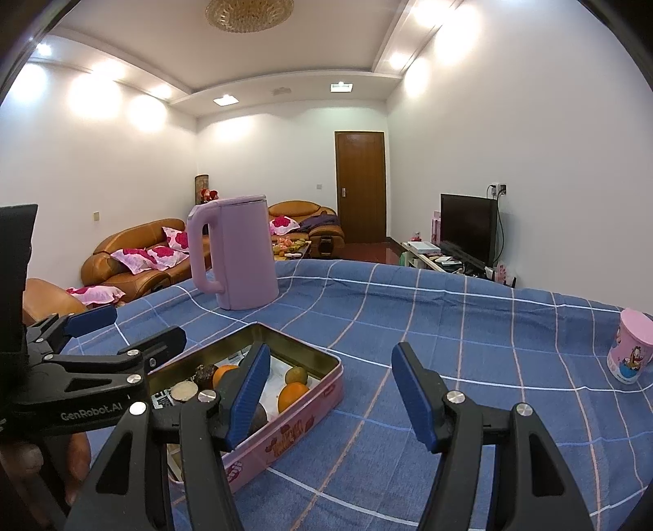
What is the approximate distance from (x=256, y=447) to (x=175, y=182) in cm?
436.0

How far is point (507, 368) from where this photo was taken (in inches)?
10.19

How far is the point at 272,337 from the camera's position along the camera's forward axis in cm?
32.1

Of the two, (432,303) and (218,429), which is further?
(432,303)

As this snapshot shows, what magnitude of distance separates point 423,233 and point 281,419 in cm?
308.9

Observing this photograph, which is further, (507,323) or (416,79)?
(416,79)

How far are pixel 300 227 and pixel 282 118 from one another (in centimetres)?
218.8

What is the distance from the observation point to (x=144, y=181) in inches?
100.16

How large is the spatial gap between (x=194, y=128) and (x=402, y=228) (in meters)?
4.251

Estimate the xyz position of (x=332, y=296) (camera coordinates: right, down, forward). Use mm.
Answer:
(5, 29, 484)

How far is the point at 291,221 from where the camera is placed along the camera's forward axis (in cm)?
357.8

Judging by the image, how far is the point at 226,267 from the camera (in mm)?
444

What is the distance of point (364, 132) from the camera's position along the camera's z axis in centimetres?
390.5

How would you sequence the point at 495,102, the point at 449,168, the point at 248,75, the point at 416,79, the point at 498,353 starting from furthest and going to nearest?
1. the point at 248,75
2. the point at 416,79
3. the point at 449,168
4. the point at 495,102
5. the point at 498,353

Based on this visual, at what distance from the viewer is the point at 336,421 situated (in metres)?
0.222

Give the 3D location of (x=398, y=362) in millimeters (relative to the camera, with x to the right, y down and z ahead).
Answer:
(31, 37, 107)

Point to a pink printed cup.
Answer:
(631, 351)

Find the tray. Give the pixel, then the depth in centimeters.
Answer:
(294,425), 19.1 centimeters

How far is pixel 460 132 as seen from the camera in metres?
1.684
